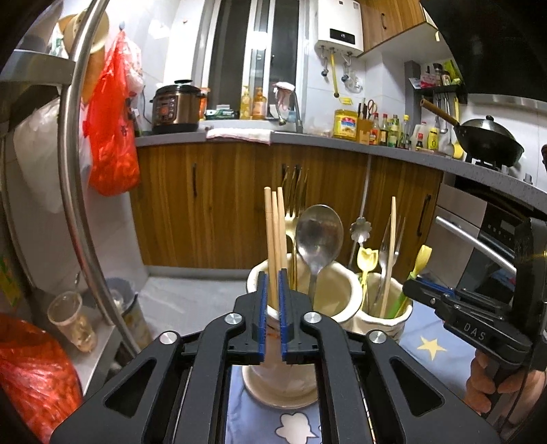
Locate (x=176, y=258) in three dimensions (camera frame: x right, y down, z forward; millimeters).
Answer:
(-533, 177, 1056)

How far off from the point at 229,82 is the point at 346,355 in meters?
1.734

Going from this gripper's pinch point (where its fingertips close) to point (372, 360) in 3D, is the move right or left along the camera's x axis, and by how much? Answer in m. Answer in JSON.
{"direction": "right", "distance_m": 0.034}

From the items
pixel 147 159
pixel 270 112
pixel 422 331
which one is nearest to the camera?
pixel 422 331

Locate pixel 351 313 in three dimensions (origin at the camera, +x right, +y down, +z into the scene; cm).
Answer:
(5.0, 5.6, 12.0)

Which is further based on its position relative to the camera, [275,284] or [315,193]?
[315,193]

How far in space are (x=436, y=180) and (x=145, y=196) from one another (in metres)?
1.226

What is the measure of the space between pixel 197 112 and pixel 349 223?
3.356 ft

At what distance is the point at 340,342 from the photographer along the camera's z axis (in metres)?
0.064

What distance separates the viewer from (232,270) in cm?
112.6

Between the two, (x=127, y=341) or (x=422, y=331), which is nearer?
(x=422, y=331)

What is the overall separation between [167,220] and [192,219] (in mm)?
138

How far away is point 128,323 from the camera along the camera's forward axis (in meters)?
0.502

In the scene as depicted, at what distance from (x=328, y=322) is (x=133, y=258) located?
1.148 metres

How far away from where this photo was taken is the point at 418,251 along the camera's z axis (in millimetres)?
629

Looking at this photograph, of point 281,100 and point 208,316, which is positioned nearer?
point 208,316

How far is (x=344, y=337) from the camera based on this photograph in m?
0.066

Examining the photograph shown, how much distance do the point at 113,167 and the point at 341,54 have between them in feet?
5.323

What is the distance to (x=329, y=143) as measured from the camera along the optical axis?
88.5 centimetres

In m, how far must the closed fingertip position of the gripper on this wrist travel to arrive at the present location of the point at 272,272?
0.038

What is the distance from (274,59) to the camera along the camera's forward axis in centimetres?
129.8

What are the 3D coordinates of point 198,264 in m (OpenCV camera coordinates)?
(-0.409, 0.208, 1.087)

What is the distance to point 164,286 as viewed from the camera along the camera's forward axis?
1046mm

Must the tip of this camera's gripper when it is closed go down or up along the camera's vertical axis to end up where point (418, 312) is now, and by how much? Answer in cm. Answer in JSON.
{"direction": "down", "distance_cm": 12.3}

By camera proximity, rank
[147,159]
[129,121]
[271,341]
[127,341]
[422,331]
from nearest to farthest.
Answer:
[271,341] < [422,331] < [127,341] < [129,121] < [147,159]

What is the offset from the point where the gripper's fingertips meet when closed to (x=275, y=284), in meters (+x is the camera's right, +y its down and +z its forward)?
(0.001, 0.013, 0.038)

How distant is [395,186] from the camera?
761mm
